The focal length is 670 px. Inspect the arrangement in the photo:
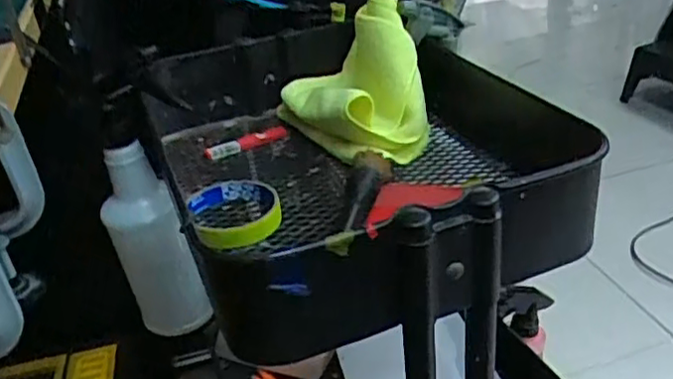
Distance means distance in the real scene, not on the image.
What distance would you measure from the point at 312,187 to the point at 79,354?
63.8 cm

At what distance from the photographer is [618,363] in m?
1.262

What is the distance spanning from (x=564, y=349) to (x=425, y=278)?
0.909m

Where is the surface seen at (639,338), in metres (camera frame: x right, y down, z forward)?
(0.599, 0.295, 1.287)

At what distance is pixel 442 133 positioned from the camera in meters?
0.684

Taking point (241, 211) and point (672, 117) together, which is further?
point (672, 117)

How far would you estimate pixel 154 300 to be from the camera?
0.733 meters

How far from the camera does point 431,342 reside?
46.2 cm

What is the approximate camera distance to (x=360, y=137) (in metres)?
0.633

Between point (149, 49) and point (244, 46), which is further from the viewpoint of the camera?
point (244, 46)

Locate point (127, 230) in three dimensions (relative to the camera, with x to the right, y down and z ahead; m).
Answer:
(-0.213, 0.042, 0.688)

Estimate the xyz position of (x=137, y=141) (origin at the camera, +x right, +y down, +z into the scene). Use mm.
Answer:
(-193, -47, 655)

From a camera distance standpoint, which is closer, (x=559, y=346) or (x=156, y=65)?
(x=156, y=65)

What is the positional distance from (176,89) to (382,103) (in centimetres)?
21.7

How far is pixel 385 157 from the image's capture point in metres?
0.626

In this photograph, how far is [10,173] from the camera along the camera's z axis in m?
0.442

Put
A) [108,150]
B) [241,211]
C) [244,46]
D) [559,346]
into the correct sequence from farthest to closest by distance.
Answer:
1. [559,346]
2. [244,46]
3. [108,150]
4. [241,211]

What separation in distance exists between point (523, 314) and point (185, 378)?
74.6 centimetres

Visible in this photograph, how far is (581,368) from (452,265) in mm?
941

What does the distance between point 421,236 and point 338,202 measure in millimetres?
184

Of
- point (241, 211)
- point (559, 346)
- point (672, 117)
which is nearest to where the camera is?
point (241, 211)

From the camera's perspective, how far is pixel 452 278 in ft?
1.426

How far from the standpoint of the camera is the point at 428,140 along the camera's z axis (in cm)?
66.3
